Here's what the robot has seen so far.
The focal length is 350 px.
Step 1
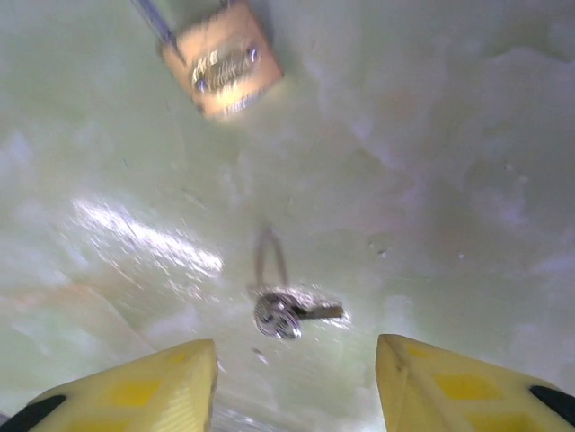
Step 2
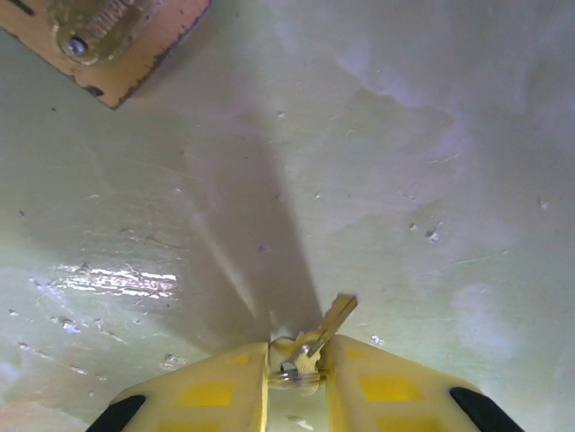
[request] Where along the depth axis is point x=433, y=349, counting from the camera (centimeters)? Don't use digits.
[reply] nine centimetres
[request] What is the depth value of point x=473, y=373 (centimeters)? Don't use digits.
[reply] ten centimetres
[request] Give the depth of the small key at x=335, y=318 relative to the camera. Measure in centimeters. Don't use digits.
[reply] nine centimetres
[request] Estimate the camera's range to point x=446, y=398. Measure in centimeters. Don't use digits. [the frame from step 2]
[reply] six centimetres
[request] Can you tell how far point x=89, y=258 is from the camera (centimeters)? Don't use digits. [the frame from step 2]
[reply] nine centimetres
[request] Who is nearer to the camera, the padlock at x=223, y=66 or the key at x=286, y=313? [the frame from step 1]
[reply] the padlock
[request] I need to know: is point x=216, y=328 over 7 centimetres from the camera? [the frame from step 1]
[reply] yes
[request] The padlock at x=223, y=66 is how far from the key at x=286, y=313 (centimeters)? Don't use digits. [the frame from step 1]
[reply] nine centimetres
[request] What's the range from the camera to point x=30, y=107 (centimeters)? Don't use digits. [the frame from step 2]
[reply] eight centimetres
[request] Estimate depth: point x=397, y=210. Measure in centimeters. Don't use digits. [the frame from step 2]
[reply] nine centimetres
